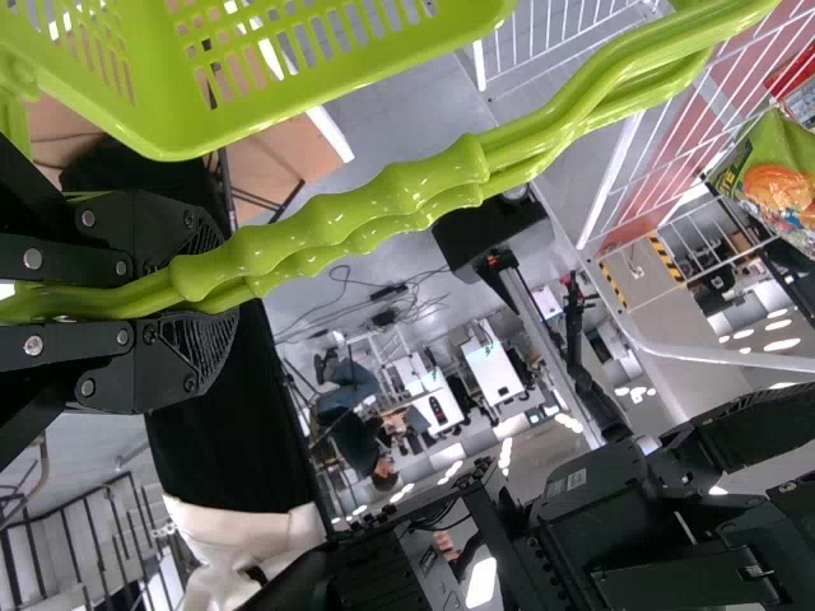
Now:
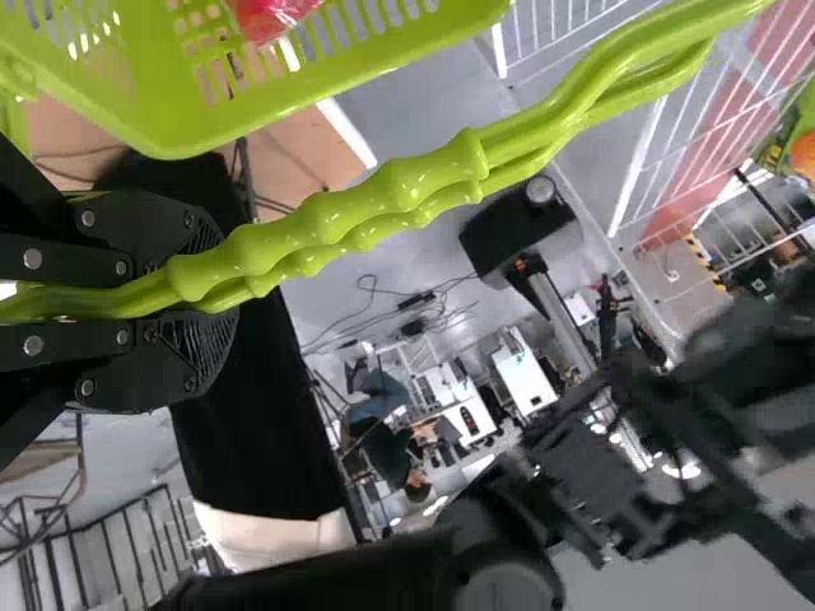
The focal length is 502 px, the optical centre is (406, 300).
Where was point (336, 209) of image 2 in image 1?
moved
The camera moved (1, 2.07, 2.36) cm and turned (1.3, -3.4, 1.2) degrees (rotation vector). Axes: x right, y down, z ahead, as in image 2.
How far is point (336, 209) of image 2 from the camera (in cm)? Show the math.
In image 1: it moved, so can't triangulate
Estimated depth ≈ 14.1 cm
